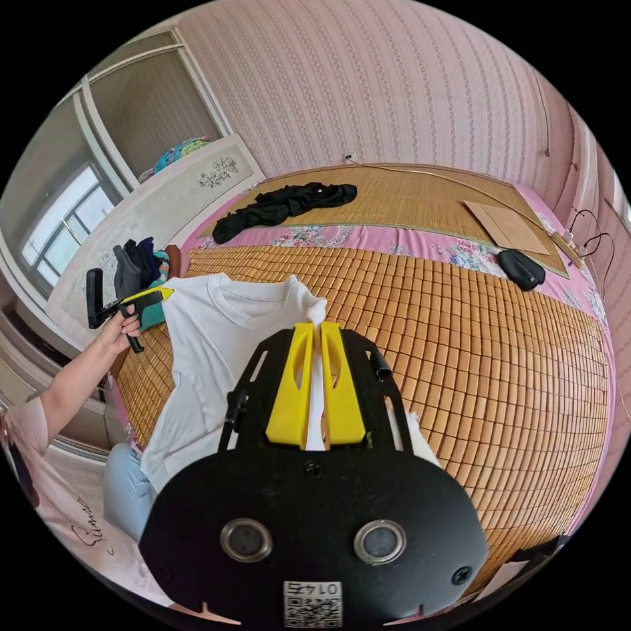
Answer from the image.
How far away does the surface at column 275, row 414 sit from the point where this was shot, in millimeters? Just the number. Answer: 62
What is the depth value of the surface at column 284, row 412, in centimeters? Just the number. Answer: 6.3
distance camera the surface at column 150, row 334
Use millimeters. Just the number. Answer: 560
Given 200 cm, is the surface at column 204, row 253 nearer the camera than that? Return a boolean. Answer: True
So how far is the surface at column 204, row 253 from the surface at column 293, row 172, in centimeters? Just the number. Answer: 98.4
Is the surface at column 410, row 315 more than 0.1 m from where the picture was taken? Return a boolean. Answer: True
